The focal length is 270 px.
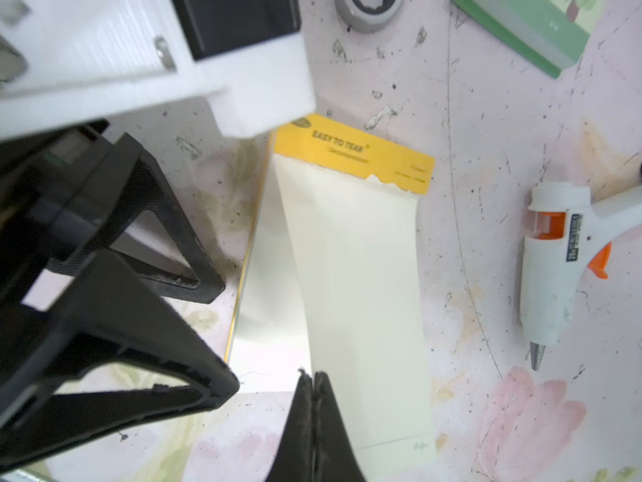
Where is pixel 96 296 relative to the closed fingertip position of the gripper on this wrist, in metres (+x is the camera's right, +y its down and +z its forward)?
(-0.048, -0.037, -0.036)

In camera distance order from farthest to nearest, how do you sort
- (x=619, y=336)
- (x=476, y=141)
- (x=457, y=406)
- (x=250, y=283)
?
(x=619, y=336), (x=457, y=406), (x=476, y=141), (x=250, y=283)

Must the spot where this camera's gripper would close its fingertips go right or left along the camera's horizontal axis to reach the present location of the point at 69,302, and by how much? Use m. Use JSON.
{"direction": "left", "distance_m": 0.049}

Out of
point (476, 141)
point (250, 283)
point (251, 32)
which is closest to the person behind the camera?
point (251, 32)

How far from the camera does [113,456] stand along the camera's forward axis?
0.167 meters

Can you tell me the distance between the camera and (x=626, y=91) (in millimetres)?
195

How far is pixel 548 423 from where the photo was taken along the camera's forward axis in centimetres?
24.1

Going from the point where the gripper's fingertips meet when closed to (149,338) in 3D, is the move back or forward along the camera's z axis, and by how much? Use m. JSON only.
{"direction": "back", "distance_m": 0.026}

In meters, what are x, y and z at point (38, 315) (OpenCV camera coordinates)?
(-0.069, 0.017, 0.063)

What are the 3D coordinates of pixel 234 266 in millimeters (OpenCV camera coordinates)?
(-52, 14, 161)

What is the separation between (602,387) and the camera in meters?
0.246

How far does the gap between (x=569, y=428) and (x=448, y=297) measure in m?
0.178

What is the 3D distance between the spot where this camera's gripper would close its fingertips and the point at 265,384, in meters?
0.094

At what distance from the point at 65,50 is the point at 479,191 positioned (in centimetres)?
20.6

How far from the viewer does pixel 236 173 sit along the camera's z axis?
5.94 inches

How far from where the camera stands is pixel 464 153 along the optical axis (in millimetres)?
178

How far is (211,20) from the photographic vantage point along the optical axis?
61 mm

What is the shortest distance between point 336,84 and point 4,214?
0.482ft

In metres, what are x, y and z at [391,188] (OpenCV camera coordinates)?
(0.042, -0.030, 0.167)

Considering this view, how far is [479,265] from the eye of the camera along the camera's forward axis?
19.6 centimetres

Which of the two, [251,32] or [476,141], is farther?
[476,141]

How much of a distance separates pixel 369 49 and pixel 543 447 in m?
0.328

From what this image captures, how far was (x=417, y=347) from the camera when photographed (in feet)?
0.637

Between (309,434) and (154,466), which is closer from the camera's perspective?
(309,434)

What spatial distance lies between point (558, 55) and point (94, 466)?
14.69 inches

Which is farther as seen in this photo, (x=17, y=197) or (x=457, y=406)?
(x=457, y=406)

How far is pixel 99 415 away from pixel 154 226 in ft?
0.292
